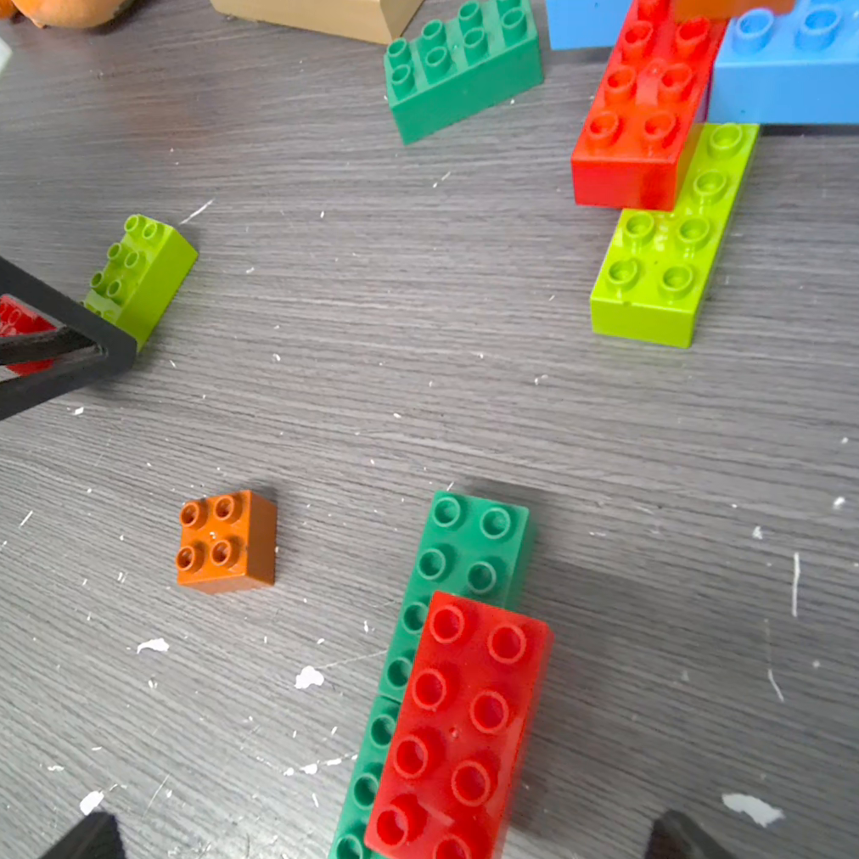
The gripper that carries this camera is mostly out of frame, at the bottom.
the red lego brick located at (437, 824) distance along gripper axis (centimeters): 3
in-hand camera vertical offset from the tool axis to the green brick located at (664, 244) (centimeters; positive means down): -8
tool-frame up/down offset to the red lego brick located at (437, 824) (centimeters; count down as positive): 4
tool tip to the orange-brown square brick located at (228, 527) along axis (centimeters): 13
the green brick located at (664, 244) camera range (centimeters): 18
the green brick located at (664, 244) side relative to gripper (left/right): right
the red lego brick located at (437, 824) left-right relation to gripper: right
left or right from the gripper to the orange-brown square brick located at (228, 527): left
